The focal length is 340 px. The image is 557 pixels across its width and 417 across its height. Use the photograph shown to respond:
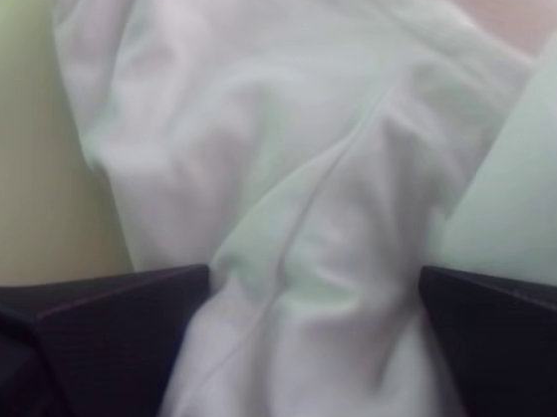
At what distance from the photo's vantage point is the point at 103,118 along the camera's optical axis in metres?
0.139

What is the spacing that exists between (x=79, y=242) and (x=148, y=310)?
0.316ft

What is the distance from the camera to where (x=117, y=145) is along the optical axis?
0.130 metres

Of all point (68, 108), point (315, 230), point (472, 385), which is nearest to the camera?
point (472, 385)

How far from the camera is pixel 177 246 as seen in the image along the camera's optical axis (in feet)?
0.387

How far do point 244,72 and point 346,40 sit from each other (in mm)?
51

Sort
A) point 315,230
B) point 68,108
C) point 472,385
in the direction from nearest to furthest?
point 472,385 → point 315,230 → point 68,108

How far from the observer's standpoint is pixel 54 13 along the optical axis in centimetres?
20.0

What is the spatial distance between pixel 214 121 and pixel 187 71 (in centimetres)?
3.4

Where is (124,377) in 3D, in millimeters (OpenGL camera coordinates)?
(-35, -38, -64)

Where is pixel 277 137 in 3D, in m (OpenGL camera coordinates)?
(-0.001, 0.026, -0.124)

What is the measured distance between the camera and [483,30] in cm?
15.5

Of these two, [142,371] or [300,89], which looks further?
[300,89]

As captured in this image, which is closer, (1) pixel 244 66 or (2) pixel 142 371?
(2) pixel 142 371

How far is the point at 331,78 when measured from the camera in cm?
13.4

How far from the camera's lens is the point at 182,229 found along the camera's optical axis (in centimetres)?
12.0

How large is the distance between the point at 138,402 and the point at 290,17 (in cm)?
17.3

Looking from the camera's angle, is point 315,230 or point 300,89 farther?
point 300,89

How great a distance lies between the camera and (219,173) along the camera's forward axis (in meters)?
0.124

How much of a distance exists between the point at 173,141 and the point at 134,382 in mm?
90

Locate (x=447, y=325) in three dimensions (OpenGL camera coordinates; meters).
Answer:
(0.047, -0.034, -0.084)

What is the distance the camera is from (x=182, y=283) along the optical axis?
0.092m

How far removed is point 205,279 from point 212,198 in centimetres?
3.0
